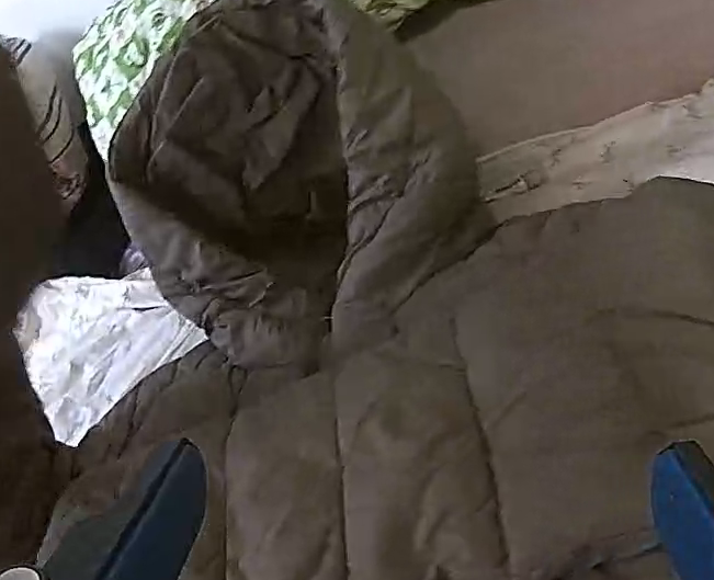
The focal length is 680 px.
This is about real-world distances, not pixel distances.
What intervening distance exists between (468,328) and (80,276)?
1.847ft

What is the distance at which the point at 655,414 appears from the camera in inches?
9.34

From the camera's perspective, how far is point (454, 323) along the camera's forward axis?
355mm

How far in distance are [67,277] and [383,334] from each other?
50.9 centimetres

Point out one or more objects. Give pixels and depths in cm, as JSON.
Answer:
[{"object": "brown puffer jacket", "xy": [495, 495], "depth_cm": 25.3}, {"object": "hood", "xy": [275, 133], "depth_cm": 50.4}]

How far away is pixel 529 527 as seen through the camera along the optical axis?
9.42 inches

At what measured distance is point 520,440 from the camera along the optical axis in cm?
26.5

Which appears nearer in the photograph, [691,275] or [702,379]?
[702,379]

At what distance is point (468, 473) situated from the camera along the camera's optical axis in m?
0.268

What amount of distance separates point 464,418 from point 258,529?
0.370ft

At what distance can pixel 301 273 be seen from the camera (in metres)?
0.513

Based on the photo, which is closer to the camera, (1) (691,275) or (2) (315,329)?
(1) (691,275)

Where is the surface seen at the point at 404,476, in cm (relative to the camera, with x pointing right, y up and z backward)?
(2.0, -8.1, -28.6)

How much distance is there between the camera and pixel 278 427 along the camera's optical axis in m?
0.361

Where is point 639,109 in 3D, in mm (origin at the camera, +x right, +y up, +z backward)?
(237, 153, -519)

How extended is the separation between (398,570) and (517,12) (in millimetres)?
444

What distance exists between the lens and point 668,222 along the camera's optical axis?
292 millimetres

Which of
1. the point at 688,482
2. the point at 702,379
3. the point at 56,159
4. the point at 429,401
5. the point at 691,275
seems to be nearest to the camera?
the point at 688,482
